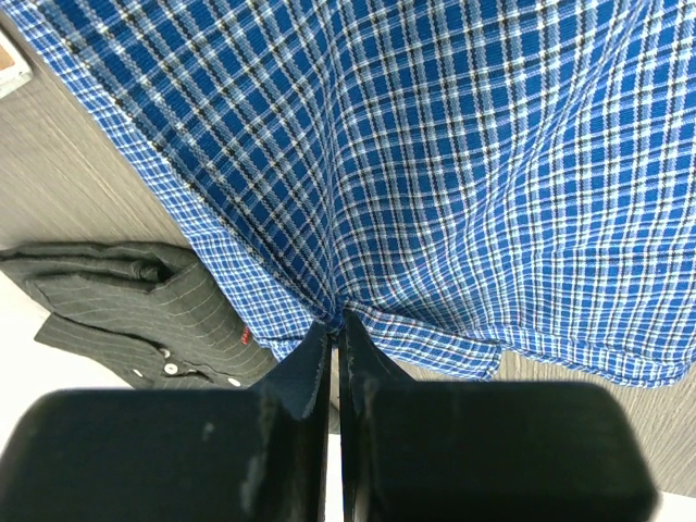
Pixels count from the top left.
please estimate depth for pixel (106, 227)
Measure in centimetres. 28.7
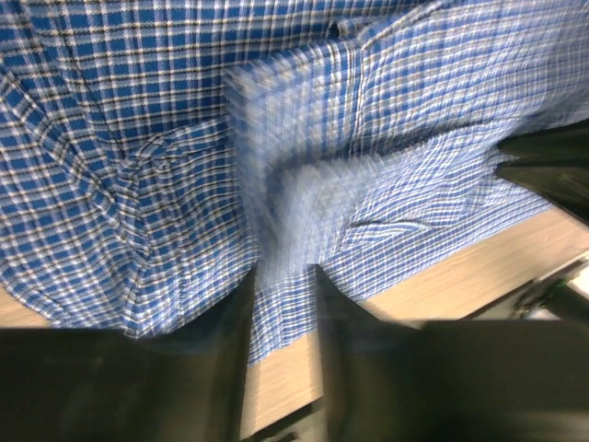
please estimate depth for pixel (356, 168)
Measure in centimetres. 16.7
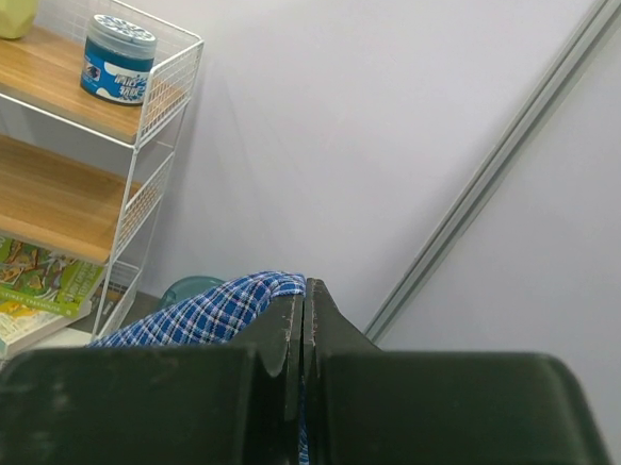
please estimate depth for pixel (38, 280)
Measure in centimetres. 60.9
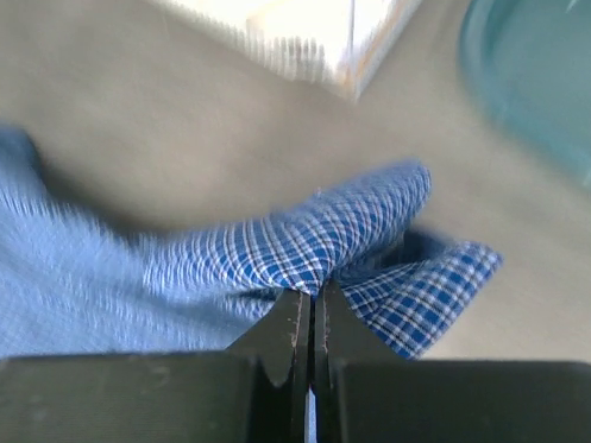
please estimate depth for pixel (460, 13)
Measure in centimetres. 41.5
